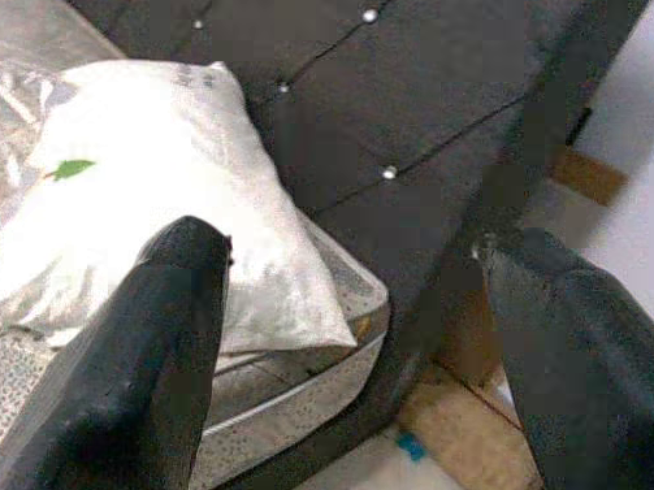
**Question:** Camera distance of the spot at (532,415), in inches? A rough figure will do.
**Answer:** The camera is 3 in from the spot at (532,415).

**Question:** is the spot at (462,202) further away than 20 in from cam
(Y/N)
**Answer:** Y

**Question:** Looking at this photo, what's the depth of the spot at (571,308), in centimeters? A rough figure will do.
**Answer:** Estimated at 7 cm.

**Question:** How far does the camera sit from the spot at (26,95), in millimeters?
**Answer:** Its depth is about 940 mm.

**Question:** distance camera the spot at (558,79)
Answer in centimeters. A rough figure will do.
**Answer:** Around 63 cm.

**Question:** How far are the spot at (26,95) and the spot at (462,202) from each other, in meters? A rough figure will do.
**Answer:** Roughly 0.80 m in a straight line.

